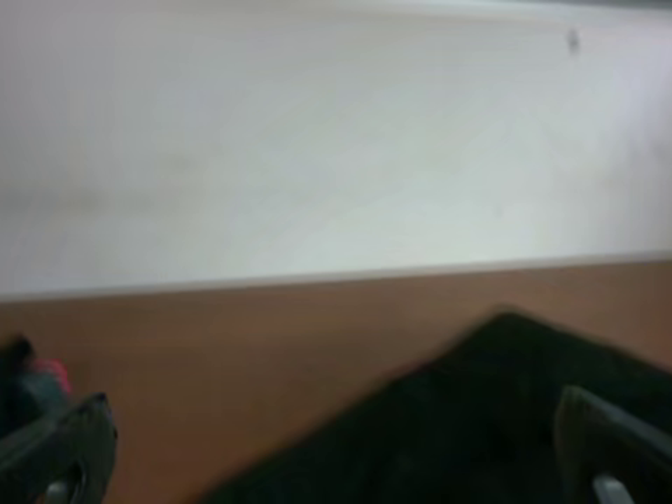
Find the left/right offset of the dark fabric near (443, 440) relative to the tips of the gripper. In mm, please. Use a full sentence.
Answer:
To be in line with the dark fabric near (443, 440), the fingertips should slide 84 mm to the right.
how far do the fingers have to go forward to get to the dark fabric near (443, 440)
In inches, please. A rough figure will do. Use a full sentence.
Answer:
Along the gripper's pointing direction, the dark fabric near (443, 440) lies ahead of the fingertips by 7 in.
